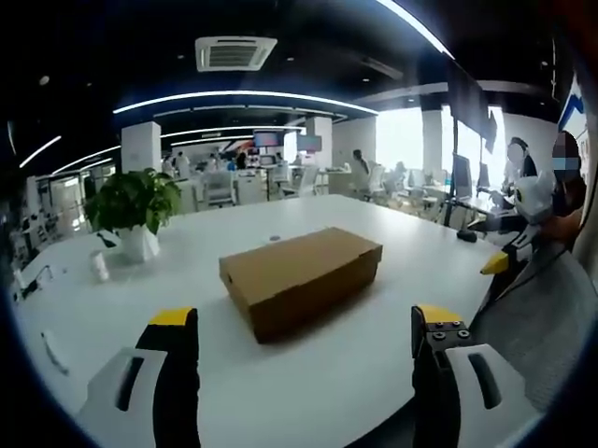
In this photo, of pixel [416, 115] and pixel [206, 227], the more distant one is pixel [416, 115].
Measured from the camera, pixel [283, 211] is one hundred two centimetres away.
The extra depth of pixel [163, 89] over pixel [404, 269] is one hundred ninety centimetres.
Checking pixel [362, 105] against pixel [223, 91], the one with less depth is pixel [223, 91].
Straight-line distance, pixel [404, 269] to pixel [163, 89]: four hundred forty-three centimetres.
